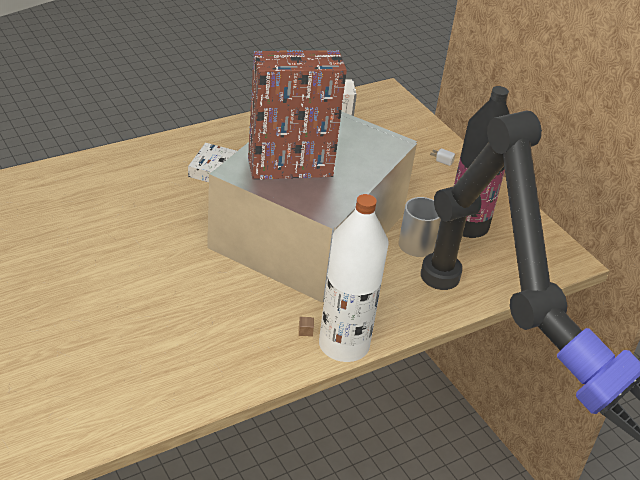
Question: The box at [295, 113] to the spot at [317, 258], how far?
Answer: roughly 25 cm

Question: Distance from the bottle at [353, 283] to the charger at [444, 156]?
Answer: roughly 65 cm

Question: The spot at [199, 169] is how far from the camera?
Answer: roughly 196 cm

